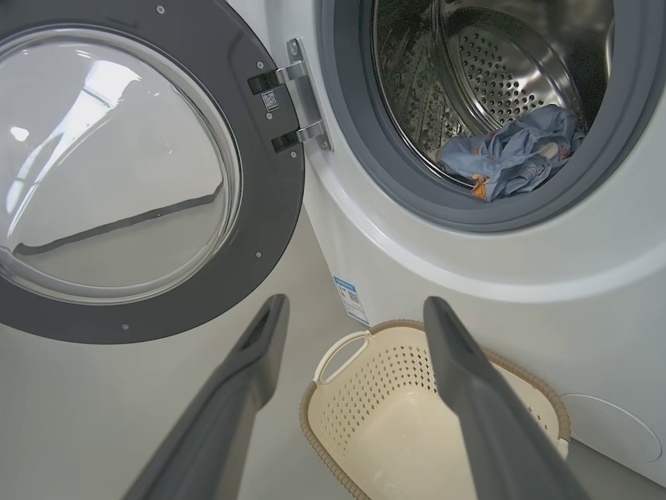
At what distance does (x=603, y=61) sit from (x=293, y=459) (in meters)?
0.73

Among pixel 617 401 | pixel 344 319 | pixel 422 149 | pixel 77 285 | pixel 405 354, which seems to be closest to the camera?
pixel 617 401

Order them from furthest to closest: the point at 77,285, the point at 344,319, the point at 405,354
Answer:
the point at 344,319
the point at 405,354
the point at 77,285

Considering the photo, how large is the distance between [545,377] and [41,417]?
963 mm

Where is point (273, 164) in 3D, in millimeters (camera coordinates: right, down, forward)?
(-76, -111, 440)

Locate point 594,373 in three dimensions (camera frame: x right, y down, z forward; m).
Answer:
(0.256, 0.121, 0.315)

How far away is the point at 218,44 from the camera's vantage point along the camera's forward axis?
14.15 inches

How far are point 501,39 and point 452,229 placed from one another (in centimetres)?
35.8

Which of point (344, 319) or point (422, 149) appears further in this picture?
point (344, 319)

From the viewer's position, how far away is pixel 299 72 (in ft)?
1.34

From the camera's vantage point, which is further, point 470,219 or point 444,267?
point 444,267

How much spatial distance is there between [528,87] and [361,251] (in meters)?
0.38

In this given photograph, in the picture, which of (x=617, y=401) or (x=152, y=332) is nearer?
(x=617, y=401)

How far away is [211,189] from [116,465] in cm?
51.8

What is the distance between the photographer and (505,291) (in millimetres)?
359

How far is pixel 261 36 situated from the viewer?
15.67 inches

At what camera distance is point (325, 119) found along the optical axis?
1.447ft

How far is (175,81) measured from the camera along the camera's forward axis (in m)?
0.36

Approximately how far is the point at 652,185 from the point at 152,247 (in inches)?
19.02

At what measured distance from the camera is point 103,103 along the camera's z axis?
13.41 inches

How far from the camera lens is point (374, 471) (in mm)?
467

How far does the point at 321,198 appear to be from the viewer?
1.739 feet

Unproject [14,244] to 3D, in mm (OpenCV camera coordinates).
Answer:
(-328, -6, 348)
